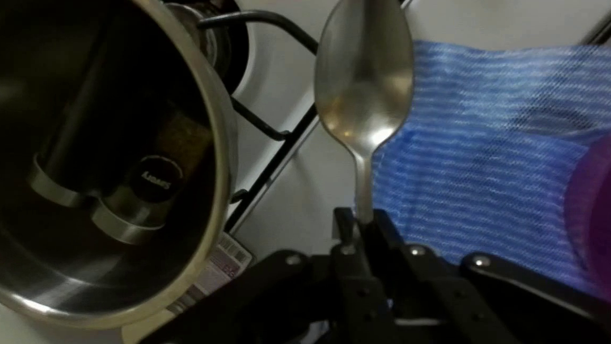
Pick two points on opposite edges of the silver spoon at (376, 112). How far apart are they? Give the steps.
Physical size ≈ 3.8 cm
Edge pixels: (317, 112), (409, 112)
Apparent size = 409 - 317 = 92 px
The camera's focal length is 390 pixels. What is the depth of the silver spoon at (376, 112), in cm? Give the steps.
Depth = focal length * physical size / apparent size = 390 * 3.8 / 92 = 16.1 cm
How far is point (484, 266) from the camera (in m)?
0.116
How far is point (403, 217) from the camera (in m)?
0.252
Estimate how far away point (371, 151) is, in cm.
16.4
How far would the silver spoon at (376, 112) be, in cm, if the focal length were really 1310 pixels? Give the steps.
Depth = focal length * physical size / apparent size = 1310 * 3.8 / 92 = 54.1 cm
